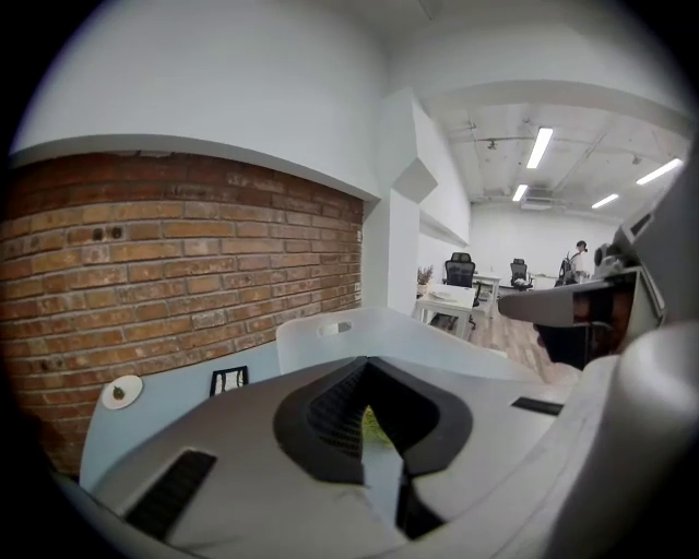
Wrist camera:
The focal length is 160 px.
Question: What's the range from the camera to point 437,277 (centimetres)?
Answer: 231.9 cm or so.

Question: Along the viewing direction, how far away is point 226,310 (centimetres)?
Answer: 46.1 cm or so.

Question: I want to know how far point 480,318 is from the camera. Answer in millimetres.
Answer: Around 2523 mm.

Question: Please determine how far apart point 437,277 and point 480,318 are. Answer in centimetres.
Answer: Roughly 125.9 cm in a straight line.

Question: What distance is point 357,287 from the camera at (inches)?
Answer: The depth is 38.4 in.

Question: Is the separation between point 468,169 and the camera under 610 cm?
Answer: Yes.

